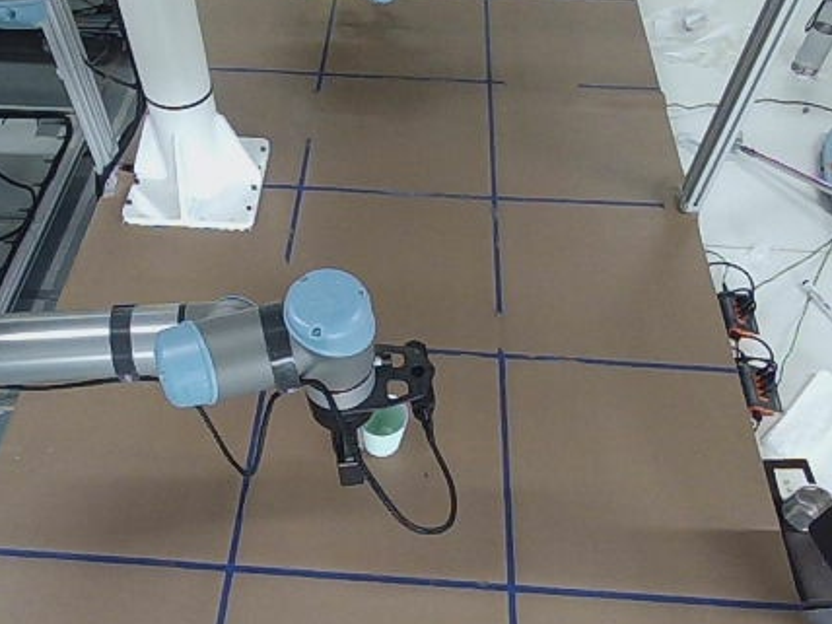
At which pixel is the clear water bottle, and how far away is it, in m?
(827, 22), 1.820 m
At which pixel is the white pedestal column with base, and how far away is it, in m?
(195, 170), 1.383 m
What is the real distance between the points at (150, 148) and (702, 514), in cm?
118.1
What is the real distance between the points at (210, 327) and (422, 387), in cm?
23.4
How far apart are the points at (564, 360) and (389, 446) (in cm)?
35.7
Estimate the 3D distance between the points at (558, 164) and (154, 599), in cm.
115.8
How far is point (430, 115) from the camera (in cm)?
163.1
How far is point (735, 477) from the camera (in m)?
1.107
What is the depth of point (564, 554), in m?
1.035
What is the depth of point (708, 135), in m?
1.312
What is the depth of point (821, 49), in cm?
185.4
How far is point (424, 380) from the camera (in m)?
0.751
